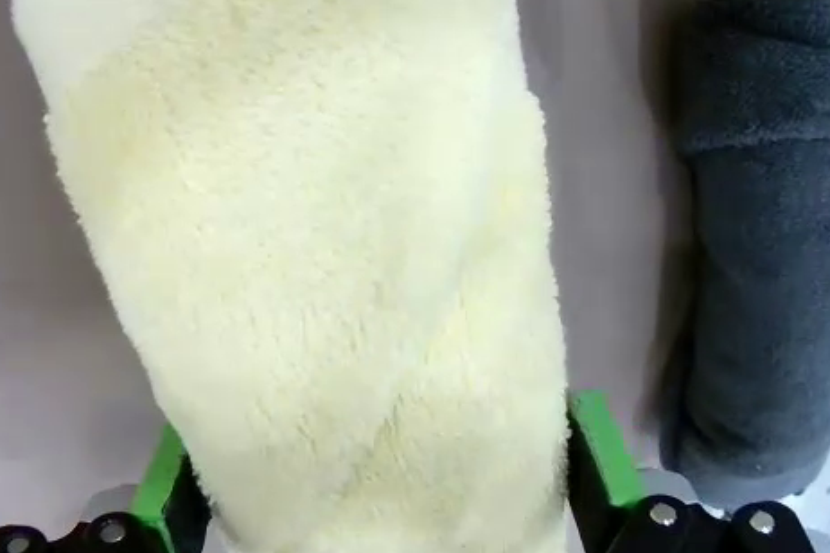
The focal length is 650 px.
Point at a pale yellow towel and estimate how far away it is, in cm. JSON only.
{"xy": [326, 261], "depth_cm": 8.6}
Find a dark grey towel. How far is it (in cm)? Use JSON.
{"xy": [784, 243], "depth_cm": 17.3}
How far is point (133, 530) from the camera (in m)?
0.090
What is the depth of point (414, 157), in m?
0.085
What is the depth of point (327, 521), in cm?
10.0
